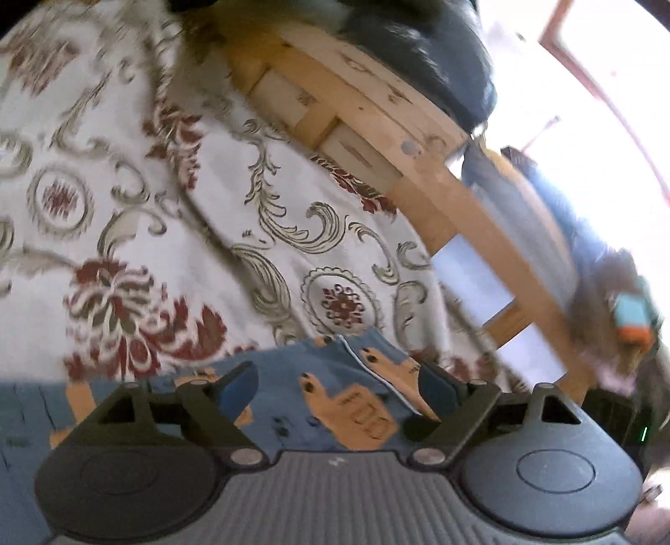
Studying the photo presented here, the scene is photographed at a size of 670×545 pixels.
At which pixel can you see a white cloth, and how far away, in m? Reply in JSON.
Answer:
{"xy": [218, 201], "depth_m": 0.284}

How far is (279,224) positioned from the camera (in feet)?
0.97

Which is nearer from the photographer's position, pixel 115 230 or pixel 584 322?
pixel 115 230

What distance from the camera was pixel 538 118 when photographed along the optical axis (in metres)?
1.89

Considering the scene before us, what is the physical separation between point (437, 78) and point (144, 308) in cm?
48.4

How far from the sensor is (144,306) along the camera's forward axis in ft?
0.58

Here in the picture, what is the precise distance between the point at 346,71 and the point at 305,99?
0.09m

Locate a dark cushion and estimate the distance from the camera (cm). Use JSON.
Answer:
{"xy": [440, 55], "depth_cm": 35.6}

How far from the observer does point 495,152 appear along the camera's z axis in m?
0.41

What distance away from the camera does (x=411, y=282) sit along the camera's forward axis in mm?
324

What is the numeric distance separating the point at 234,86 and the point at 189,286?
1.314 feet

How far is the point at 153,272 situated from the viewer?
0.20 meters

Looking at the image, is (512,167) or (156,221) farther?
(512,167)

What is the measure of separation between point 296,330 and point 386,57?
441 mm

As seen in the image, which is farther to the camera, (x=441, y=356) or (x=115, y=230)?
(x=441, y=356)

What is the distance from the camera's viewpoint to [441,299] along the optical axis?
1.007ft

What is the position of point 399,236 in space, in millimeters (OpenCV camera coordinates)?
(70, -62, 346)

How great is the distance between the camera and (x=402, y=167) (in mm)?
436

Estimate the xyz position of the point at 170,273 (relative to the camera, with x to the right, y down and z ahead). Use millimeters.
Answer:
(-124, -13, 207)
